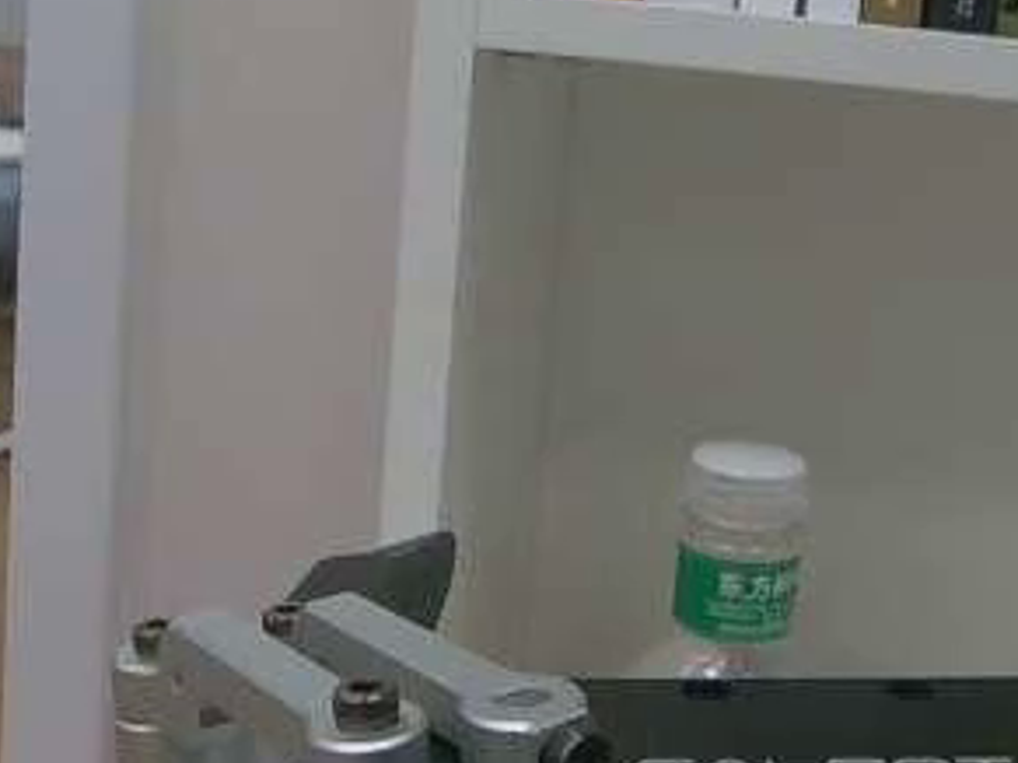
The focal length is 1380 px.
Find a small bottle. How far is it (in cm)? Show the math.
Pixel: (746, 505)
Edges: (680, 553), (794, 584)
Size in pixels = √((794 − 680)² + (584 − 553)²) = 118 px
Actual size ≈ 3.9 cm
Distance = focal length × actual size ÷ size in pixels = 1380 × 3.9 ÷ 118 = 45.6 cm
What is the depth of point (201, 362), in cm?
67.8
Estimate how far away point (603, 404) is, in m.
0.664
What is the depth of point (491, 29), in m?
0.404
